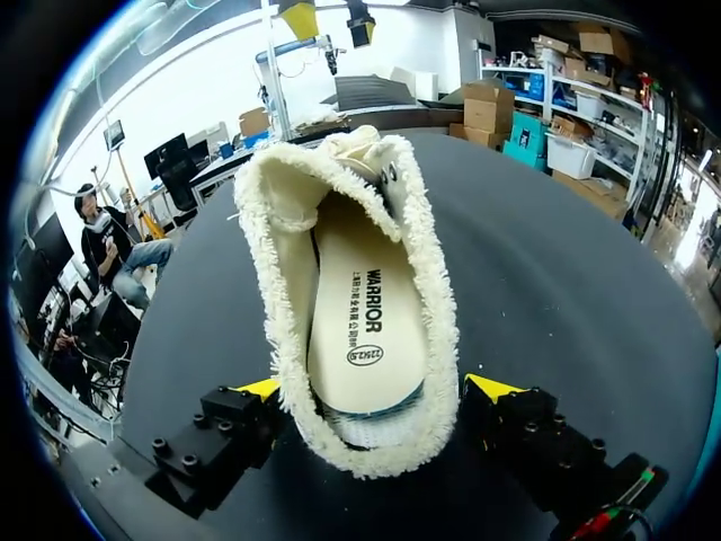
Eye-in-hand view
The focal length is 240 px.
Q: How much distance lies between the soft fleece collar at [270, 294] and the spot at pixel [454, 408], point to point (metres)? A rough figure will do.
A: 0.08
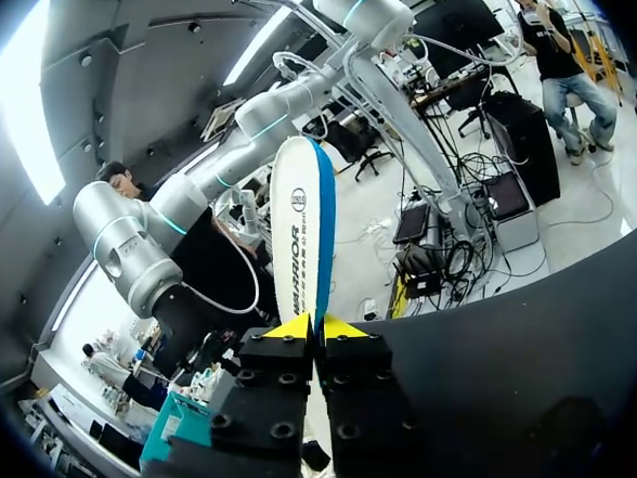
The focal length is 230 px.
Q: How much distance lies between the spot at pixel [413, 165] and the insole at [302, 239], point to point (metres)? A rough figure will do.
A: 2.63
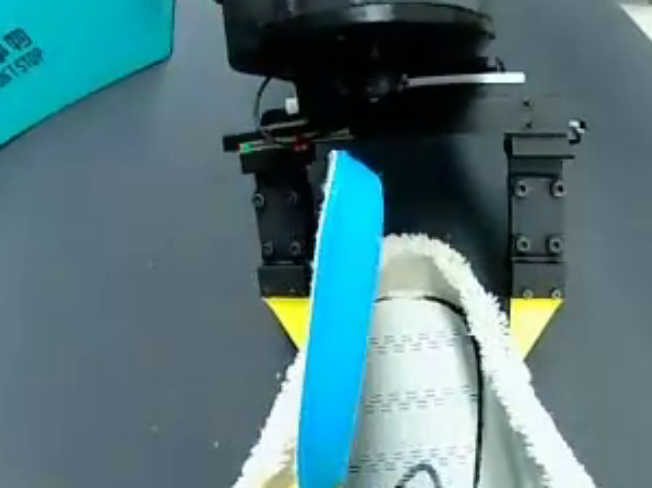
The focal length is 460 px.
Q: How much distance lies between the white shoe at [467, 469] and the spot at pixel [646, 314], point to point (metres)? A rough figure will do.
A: 0.12
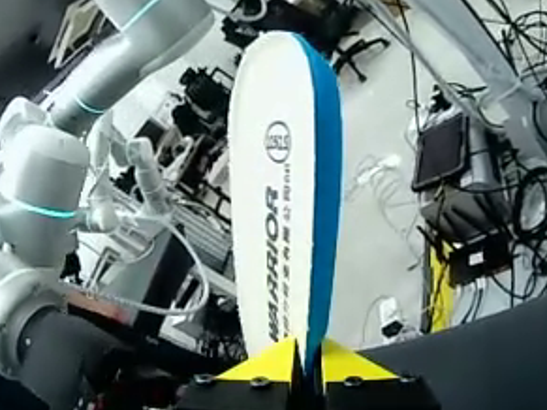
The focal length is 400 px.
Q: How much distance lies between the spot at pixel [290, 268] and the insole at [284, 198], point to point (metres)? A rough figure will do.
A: 0.02
